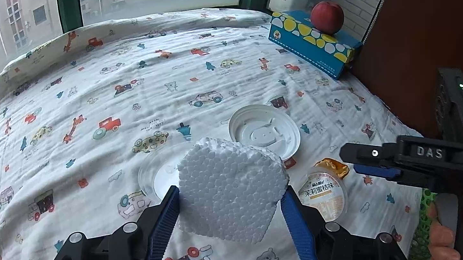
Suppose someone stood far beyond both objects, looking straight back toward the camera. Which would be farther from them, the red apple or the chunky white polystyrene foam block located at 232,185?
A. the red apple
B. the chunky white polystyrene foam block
B
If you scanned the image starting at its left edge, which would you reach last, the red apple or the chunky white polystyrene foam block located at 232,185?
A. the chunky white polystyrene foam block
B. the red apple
B
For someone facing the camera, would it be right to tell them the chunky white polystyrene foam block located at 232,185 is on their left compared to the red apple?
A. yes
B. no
B
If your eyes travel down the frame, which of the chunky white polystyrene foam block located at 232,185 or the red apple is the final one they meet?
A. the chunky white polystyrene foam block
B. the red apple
A
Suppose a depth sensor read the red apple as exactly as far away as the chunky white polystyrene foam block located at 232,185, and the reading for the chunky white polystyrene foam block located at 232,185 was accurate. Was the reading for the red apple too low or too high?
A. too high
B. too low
B
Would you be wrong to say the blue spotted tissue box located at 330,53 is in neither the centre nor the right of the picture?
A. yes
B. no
A
